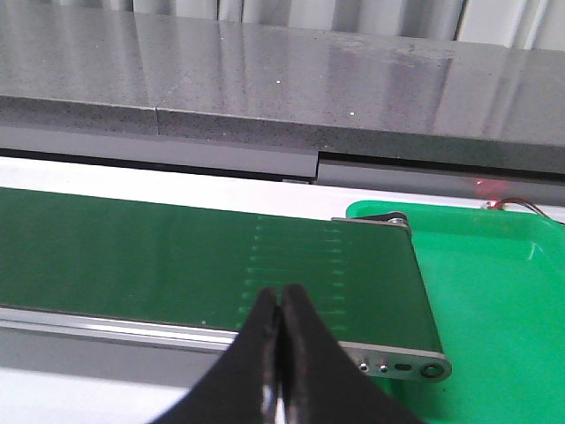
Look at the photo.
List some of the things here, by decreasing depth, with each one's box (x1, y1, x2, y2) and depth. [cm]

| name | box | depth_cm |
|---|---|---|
| red wire | [487, 198, 565, 225] | 58.9 |
| green plastic tray | [347, 201, 565, 423] | 46.8 |
| dark green metal panel | [0, 189, 441, 352] | 36.1 |

